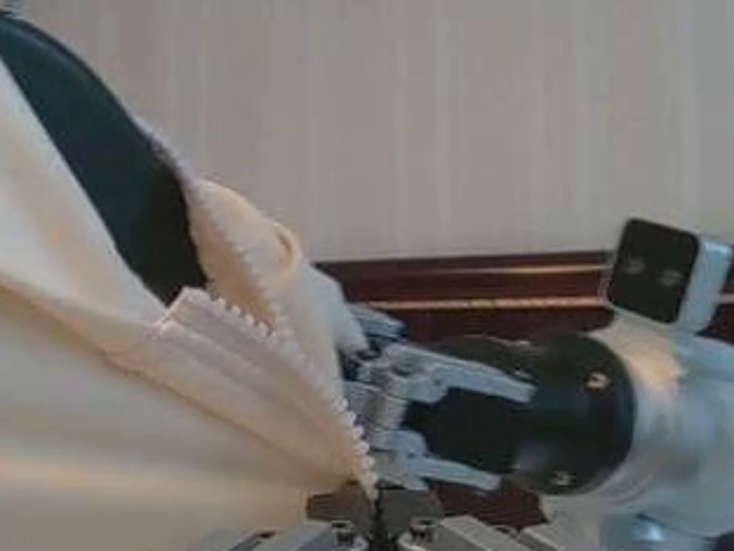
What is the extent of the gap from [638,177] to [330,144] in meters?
0.65

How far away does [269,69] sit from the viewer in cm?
208.4

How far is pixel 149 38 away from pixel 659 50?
45.48 inches

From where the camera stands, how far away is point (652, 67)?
5.937 ft

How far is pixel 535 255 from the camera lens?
6.001 feet

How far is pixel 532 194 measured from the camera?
73.69 inches

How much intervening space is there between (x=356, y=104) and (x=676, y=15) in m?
0.66

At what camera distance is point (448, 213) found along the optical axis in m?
1.92

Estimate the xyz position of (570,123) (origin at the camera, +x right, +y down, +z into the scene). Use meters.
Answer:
(0.399, -0.298, 1.855)

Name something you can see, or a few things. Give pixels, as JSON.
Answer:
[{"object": "hanger", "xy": [90, 130]}]

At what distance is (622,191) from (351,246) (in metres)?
0.56

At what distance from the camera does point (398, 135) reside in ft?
6.48

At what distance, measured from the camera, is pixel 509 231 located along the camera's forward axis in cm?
188.0

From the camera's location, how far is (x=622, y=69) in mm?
1827

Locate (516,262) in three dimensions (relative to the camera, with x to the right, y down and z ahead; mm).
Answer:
(288, -24, 1819)
